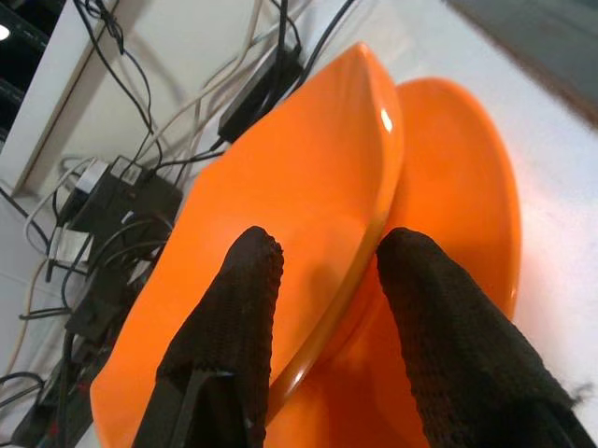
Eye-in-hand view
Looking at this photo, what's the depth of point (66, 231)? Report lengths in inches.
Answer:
around 19.8 in
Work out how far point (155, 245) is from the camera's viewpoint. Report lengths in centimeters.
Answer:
around 46.9 cm
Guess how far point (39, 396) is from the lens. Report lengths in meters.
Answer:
around 0.414 m
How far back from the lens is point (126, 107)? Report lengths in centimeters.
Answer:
around 51.9 cm
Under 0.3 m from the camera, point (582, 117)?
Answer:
yep
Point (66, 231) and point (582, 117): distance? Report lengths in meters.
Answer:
around 0.557 m
